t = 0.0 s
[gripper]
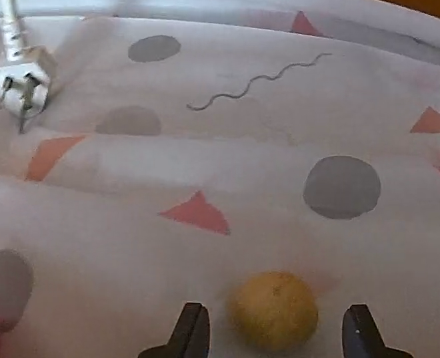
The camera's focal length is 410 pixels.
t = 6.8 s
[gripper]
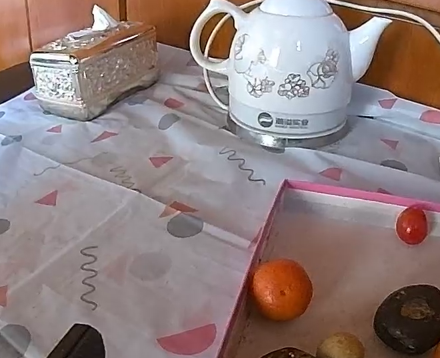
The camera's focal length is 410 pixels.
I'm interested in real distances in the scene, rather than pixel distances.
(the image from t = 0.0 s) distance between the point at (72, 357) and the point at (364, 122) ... 16.8 cm.
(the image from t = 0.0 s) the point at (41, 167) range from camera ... 15.9 cm.
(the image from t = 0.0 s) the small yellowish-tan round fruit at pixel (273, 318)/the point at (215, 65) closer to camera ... The small yellowish-tan round fruit at pixel (273, 318).
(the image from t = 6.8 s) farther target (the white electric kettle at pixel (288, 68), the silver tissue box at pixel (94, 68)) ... The silver tissue box.
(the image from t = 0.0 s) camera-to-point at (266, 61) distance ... 21.9 cm.
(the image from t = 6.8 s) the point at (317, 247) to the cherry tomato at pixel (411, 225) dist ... 7.9 cm.
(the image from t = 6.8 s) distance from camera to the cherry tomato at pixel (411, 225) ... 30.0 cm.
